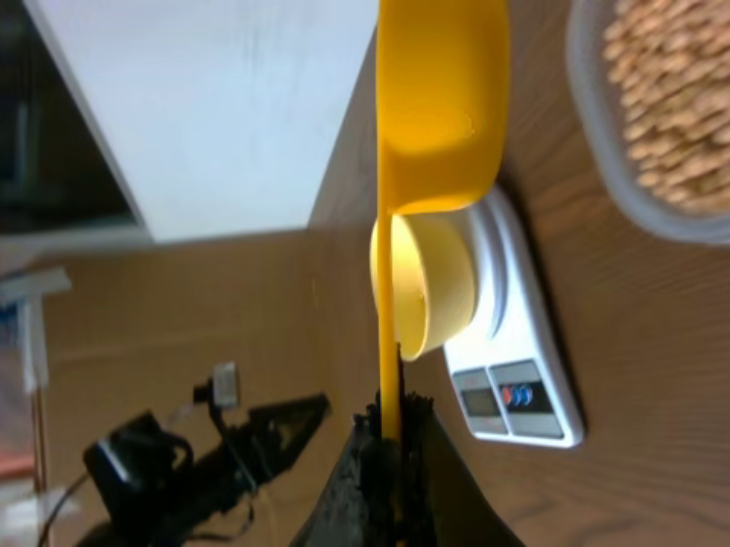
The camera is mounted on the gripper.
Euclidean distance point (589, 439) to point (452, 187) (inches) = 10.7
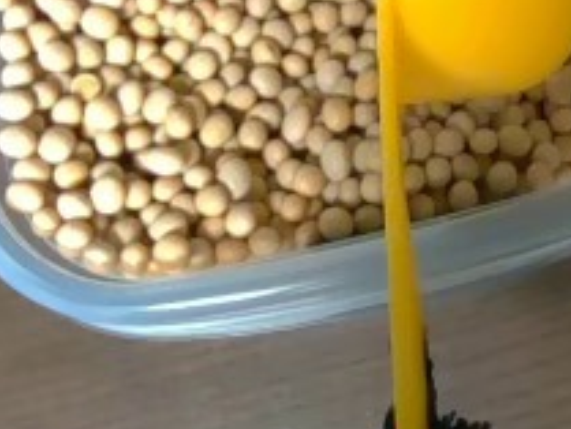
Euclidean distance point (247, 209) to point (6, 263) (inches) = 1.8
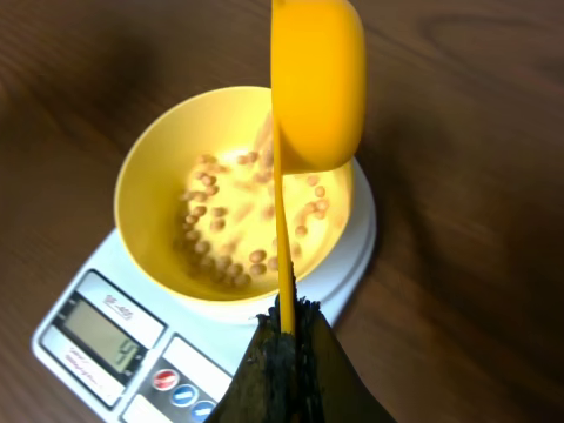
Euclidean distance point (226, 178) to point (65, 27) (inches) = 11.2
